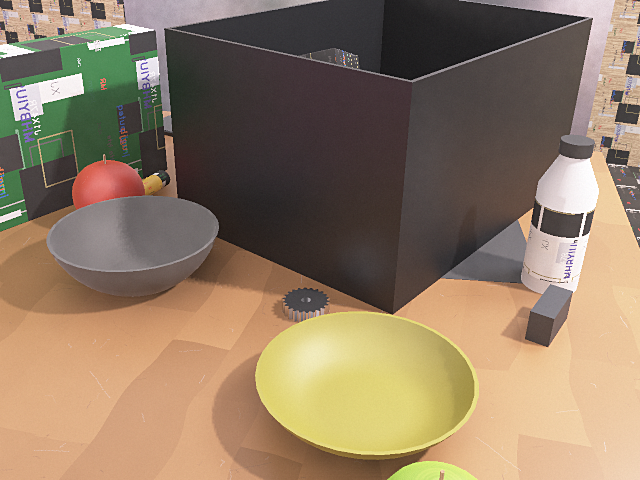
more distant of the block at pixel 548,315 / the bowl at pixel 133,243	bowl
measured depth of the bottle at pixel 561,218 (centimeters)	64.9
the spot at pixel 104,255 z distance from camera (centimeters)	71.9
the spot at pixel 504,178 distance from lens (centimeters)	76.5
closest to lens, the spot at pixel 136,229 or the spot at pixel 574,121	spot at pixel 136,229
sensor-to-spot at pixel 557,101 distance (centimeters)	82.0
